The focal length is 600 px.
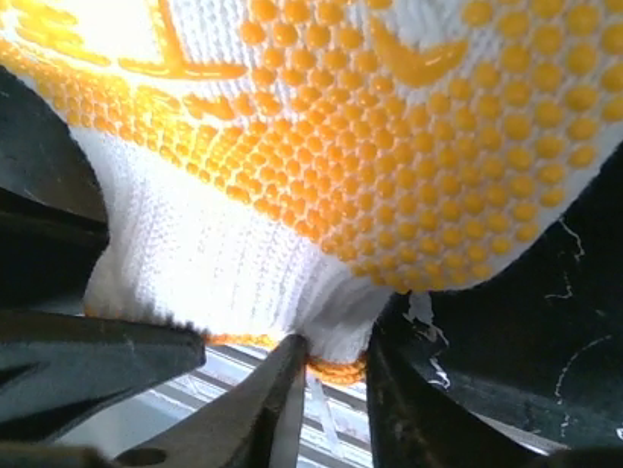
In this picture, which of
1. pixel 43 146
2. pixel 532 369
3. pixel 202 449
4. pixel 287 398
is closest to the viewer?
pixel 202 449

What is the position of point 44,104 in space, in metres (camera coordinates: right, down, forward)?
(-0.064, -0.031, 0.150)

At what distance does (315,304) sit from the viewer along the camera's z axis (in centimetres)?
12.5

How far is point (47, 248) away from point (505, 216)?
0.111 m

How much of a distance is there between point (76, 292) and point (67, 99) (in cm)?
6.4

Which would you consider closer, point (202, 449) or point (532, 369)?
point (202, 449)

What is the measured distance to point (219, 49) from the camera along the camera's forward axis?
0.283ft

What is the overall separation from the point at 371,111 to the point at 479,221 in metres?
0.023

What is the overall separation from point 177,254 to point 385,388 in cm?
5.6

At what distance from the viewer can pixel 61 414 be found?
14.5 centimetres

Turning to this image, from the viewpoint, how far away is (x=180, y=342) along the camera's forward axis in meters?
0.141

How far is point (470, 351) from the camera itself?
130 mm

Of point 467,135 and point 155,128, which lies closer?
point 467,135

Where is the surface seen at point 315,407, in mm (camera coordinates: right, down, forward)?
(1, 58, 196)

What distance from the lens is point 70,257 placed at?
0.152 metres

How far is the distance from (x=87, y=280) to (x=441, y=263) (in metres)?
0.099

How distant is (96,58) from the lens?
0.098 meters

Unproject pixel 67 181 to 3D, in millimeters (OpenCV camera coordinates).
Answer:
(-68, -15, 172)

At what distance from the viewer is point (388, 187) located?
9.3 centimetres

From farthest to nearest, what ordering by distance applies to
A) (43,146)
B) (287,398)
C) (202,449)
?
(43,146) → (287,398) → (202,449)

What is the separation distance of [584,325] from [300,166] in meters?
0.060

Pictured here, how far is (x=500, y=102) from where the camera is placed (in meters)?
0.074
